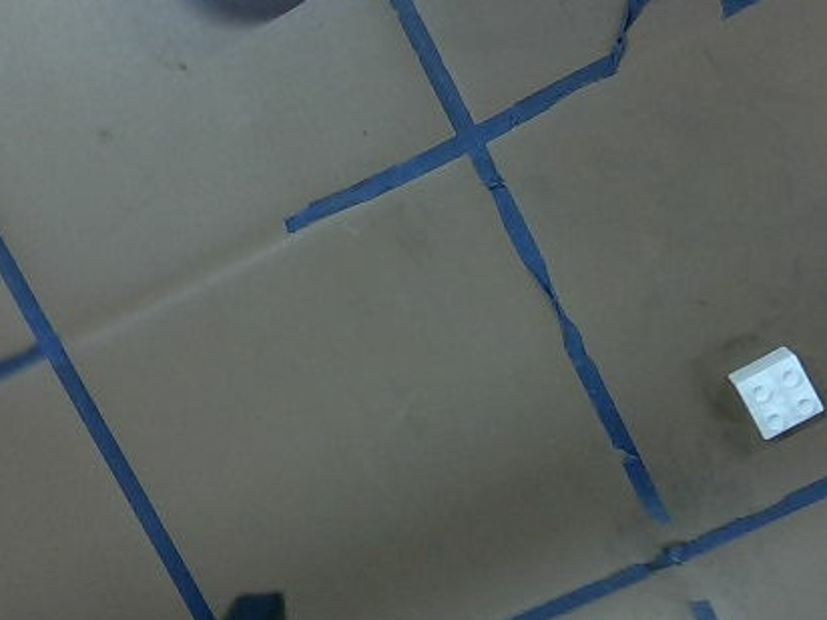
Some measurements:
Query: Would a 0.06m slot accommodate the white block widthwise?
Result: yes
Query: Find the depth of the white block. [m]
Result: approximately 0.446m
